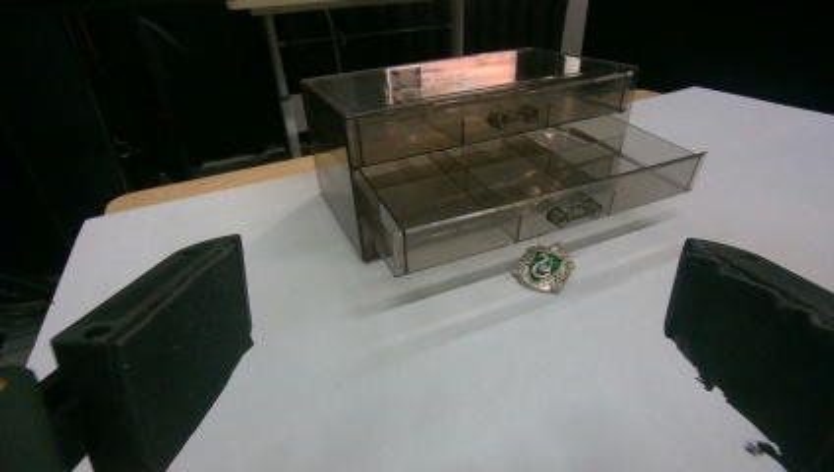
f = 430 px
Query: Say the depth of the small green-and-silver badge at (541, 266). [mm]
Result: Around 279mm.
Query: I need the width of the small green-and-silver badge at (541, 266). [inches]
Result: It measures about 1.3in.
